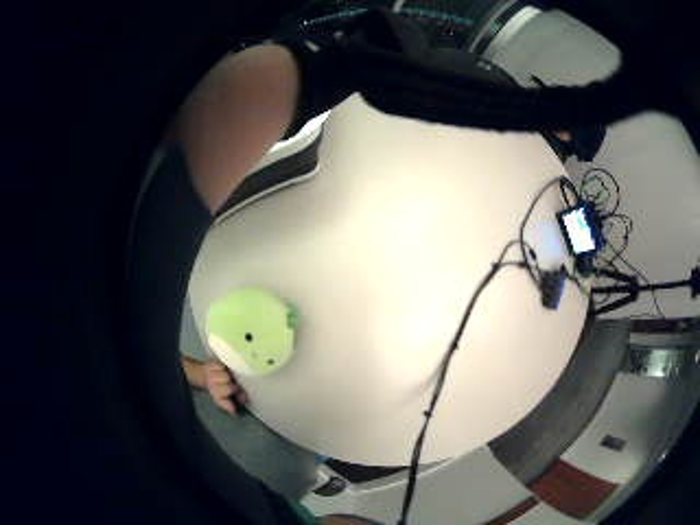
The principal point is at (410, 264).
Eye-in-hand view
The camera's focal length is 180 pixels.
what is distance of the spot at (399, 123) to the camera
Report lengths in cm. 34
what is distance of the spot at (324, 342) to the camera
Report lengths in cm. 22
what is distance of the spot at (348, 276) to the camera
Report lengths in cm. 25
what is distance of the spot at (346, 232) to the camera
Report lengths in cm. 26
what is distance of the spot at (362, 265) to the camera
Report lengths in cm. 26
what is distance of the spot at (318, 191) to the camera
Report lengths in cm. 27
